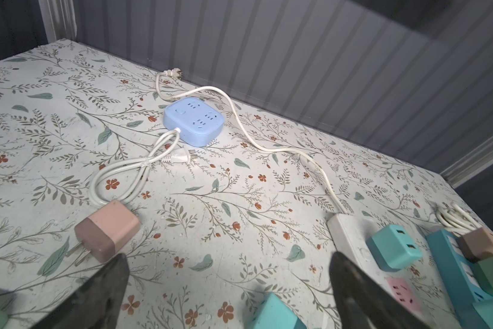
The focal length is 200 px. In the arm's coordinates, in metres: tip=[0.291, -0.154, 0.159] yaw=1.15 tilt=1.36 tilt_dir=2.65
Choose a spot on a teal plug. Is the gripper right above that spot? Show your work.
Teal plug: pixel (393, 247)
Where the gripper would land: below the image
Error right in the image ≈ 0.251 m
Error up in the image ≈ 0.081 m
Image right, in the arm's axes = (cos(yaw), sin(yaw)) = (cos(1.15), sin(1.15)) = (0.408, 0.913)
Image up, in the arm's axes = (-sin(yaw), cos(yaw)) = (-0.913, 0.408)
Move = error right × image right + error up × image up = 0.251 × (0.408, 0.913) + 0.081 × (-0.913, 0.408) = (0.028, 0.262) m
New position = tip + move = (0.291, -0.154) + (0.028, 0.262) = (0.319, 0.108) m
Distance to move = √(0.028² + 0.262²) = 0.263 m
Lined up (within 0.02 m)? 0.263 ≥ 0.02, so no
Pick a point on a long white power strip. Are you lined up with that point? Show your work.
Long white power strip: pixel (351, 229)
Where the gripper would land: below the image
Error right in the image ≈ 0.234 m
Error up in the image ≈ 0.120 m
Image right, in the arm's axes = (cos(yaw), sin(yaw)) = (cos(1.15), sin(1.15)) = (0.408, 0.913)
Image up, in the arm's axes = (-sin(yaw), cos(yaw)) = (-0.913, 0.408)
Move = error right × image right + error up × image up = 0.234 × (0.408, 0.913) + 0.120 × (-0.913, 0.408) = (-0.014, 0.263) m
New position = tip + move = (0.291, -0.154) + (-0.014, 0.263) = (0.277, 0.109) m
Distance to move = √((-0.014)² + 0.263²) = 0.263 m
Lined up (within 0.02 m)? 0.263 ≥ 0.02, so no
